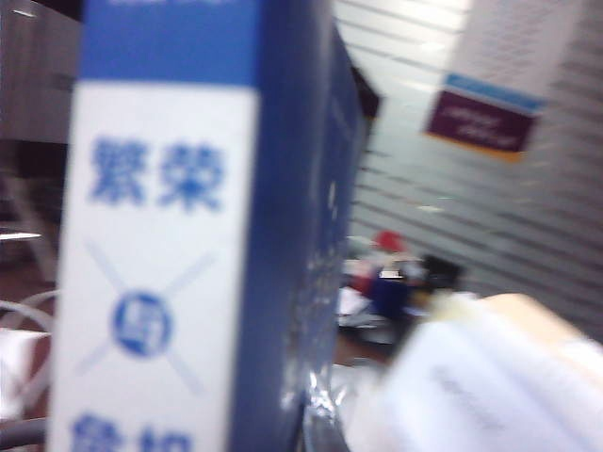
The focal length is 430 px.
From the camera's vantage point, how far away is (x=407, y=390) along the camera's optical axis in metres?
0.275

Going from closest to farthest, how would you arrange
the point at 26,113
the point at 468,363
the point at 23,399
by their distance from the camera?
1. the point at 468,363
2. the point at 23,399
3. the point at 26,113

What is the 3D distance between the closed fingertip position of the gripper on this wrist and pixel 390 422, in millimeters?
210

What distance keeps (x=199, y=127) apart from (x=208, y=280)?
0.73 inches

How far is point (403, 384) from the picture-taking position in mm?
280

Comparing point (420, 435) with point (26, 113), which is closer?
point (420, 435)

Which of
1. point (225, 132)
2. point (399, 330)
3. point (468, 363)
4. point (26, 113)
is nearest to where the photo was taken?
point (225, 132)

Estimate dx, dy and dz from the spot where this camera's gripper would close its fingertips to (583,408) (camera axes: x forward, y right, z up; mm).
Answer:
(104, 137, -46)

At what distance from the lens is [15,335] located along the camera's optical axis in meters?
0.628

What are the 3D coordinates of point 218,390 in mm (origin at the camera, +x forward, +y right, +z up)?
(53, -11, -20)

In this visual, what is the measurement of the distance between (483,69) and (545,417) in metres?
1.601

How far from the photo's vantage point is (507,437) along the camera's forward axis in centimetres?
21.3

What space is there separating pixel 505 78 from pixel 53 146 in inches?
57.16

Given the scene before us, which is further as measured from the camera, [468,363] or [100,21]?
[468,363]

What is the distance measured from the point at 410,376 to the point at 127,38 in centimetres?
27.0

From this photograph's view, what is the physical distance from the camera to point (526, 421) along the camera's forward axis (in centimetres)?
21.0

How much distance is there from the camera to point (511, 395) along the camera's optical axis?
8.80 inches

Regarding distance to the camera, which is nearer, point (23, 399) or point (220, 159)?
point (220, 159)

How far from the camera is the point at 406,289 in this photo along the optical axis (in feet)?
4.103

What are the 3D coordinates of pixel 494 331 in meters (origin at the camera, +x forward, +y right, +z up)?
(0.255, 0.110, -0.062)

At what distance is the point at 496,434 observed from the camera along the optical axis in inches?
8.57

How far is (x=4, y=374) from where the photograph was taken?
1.791 feet

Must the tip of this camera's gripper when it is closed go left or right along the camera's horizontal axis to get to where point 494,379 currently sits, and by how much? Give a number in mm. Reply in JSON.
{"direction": "right", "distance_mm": 110}

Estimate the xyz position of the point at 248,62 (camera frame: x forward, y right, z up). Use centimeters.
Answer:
(5.1, -0.7, 1.9)

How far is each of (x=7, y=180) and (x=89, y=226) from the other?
2.743 ft

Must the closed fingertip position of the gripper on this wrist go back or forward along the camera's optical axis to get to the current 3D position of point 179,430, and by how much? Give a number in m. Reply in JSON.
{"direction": "back", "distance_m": 0.042}
